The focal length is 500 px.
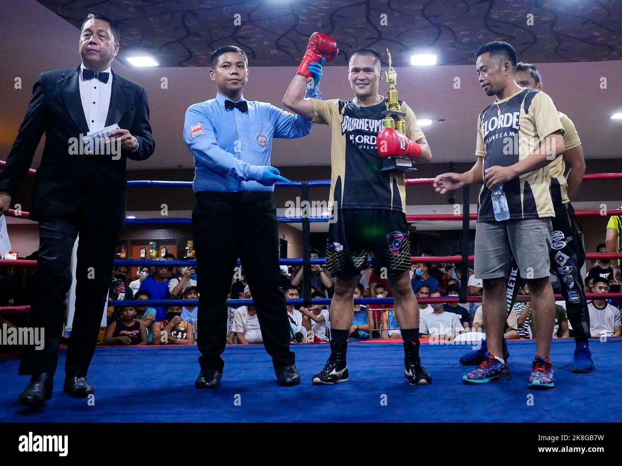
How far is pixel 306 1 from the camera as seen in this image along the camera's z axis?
11.5 ft

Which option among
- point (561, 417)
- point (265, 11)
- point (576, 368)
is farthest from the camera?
point (265, 11)

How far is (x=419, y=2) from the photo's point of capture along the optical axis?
3.53m

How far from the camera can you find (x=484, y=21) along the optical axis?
150 inches

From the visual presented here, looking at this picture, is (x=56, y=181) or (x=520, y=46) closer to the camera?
(x=56, y=181)

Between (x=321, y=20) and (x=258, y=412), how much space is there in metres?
3.22

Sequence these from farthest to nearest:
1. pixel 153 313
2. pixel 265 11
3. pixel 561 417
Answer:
1. pixel 153 313
2. pixel 265 11
3. pixel 561 417

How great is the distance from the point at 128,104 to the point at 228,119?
358mm

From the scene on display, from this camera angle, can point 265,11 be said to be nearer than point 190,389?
No

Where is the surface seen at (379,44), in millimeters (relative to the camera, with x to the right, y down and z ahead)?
(586, -1611, 4246)

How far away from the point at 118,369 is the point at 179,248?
9985 millimetres

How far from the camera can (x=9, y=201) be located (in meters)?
1.57

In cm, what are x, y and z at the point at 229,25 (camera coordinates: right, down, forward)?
(-63, -160, 383)

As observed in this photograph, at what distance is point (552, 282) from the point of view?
146 inches

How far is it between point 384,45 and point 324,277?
6.83 ft

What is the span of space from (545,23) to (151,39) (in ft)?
10.2

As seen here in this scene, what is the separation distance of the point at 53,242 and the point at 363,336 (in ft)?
12.1

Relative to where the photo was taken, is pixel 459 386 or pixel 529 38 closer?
pixel 459 386

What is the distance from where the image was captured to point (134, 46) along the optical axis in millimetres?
4235

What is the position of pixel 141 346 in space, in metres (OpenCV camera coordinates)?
(-0.97, 0.65, 2.86)

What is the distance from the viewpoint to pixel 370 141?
182 centimetres

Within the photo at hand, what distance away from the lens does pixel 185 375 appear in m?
1.99

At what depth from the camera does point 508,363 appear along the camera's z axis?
6.58ft
